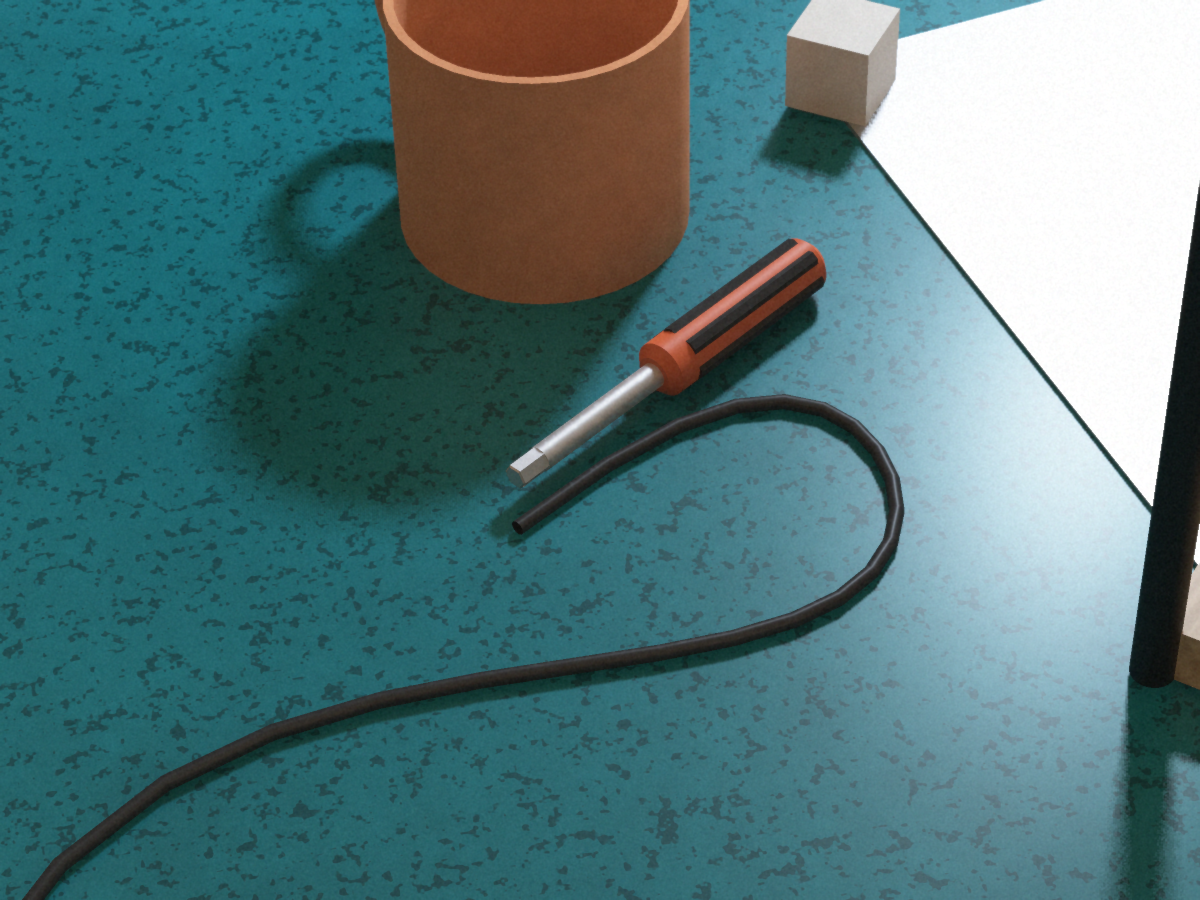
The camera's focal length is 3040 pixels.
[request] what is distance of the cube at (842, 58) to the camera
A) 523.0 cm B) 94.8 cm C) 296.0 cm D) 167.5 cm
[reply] B
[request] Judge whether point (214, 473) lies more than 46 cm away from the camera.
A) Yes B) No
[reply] A
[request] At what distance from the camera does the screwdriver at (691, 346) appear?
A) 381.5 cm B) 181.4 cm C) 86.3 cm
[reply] C
